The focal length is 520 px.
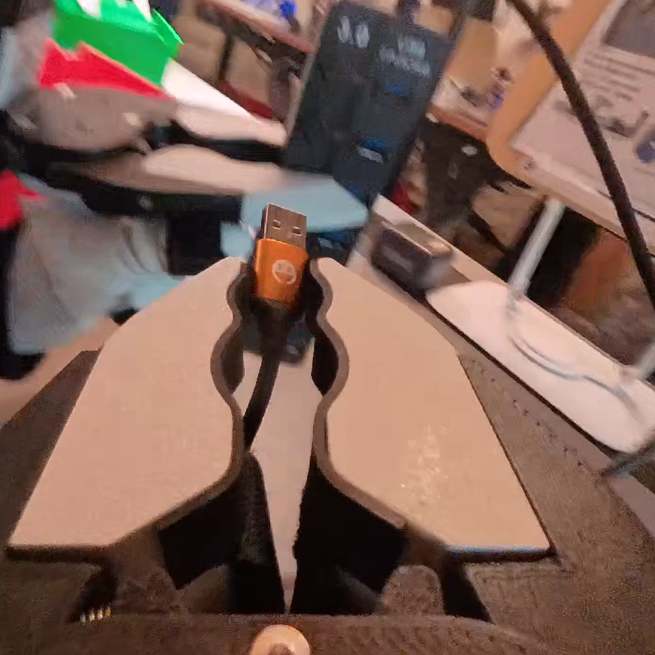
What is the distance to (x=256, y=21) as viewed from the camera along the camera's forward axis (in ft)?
7.692

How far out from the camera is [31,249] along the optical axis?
0.205 meters

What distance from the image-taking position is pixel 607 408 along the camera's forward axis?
0.516m

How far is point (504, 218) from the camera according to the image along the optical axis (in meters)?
3.625

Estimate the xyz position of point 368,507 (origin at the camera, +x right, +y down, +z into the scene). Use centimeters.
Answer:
(0.5, 2.3, 7.0)

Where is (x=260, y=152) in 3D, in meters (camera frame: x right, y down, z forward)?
(-0.032, -0.082, 0.233)

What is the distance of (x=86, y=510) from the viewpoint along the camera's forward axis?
0.066m

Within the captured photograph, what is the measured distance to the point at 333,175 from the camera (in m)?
0.215

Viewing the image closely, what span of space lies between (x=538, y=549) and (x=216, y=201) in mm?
158

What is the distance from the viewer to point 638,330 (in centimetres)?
286.4

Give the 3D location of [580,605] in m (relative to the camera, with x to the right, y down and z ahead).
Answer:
(0.028, 0.031, 0.063)

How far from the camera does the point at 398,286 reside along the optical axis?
570mm

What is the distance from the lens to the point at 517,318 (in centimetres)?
59.4
